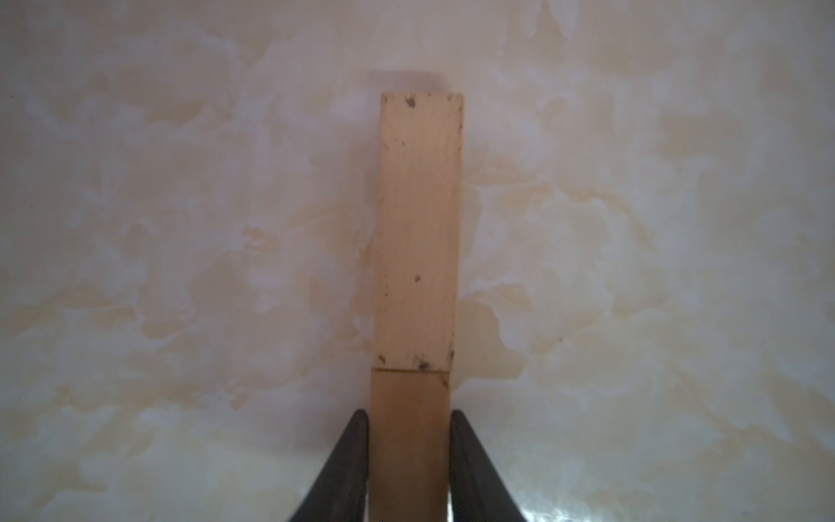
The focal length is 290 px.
Give me the fingertip distance to the plain wooden block at (410, 396). 2 centimeters
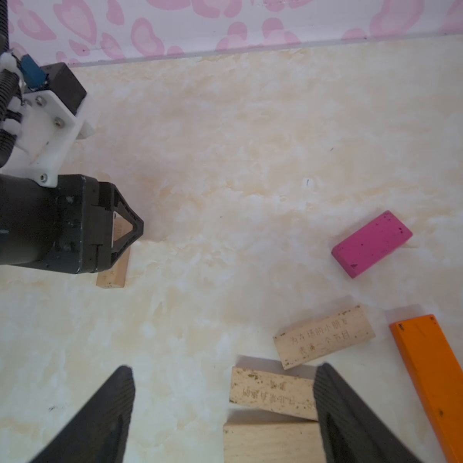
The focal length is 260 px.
Give me the fingertip distance to the red block at (372, 243). 19 centimeters
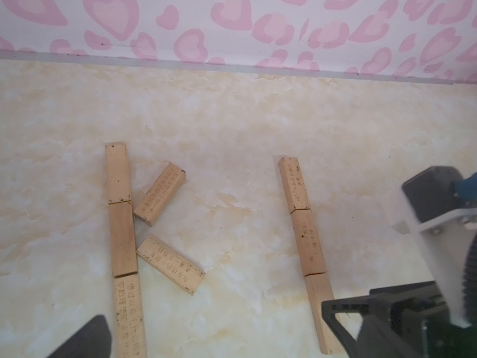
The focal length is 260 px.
Give me the fingertip distance to the wooden block at (161, 257). 20 centimeters
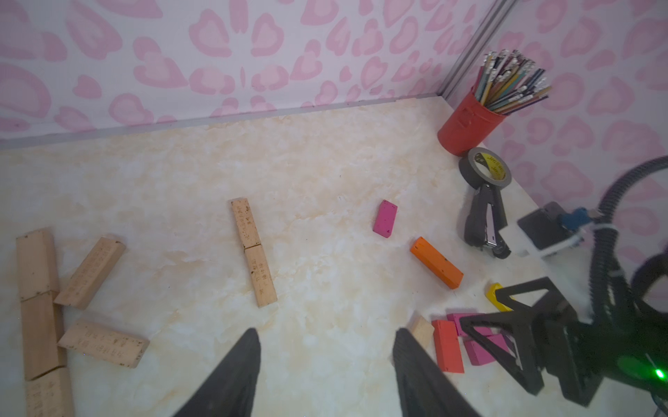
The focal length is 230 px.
Give me the fingertip distance to the magenta block at (386, 216). 33 centimeters
